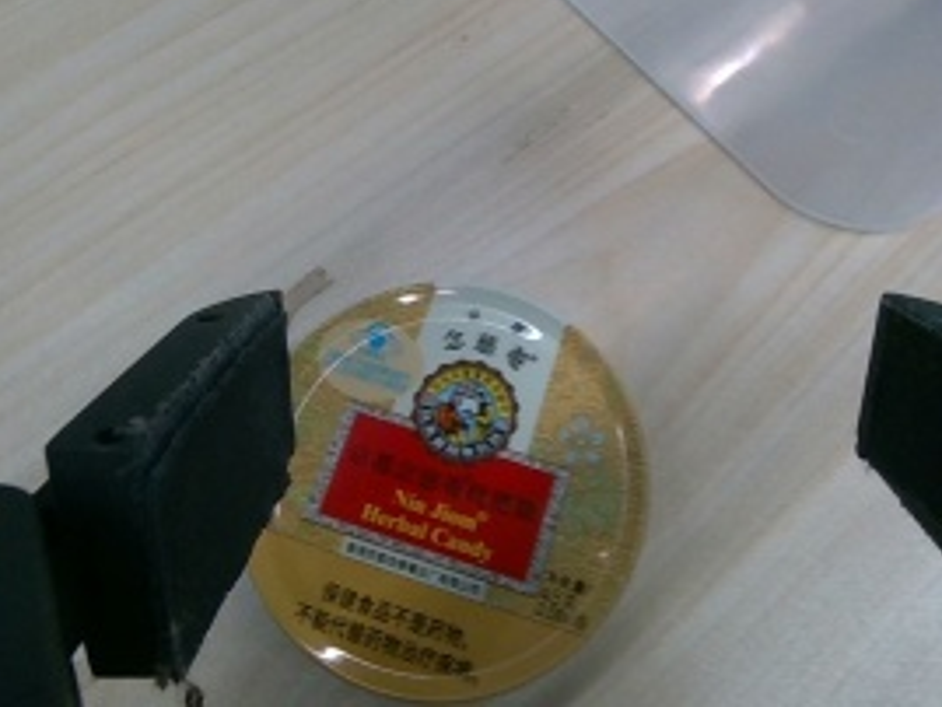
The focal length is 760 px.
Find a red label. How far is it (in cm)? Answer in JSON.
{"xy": [463, 509], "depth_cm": 12.6}
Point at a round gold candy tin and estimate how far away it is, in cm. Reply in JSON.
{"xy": [446, 551], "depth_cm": 12.3}
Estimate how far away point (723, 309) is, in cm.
16.4
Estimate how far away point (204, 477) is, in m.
0.071
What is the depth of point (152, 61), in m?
0.185
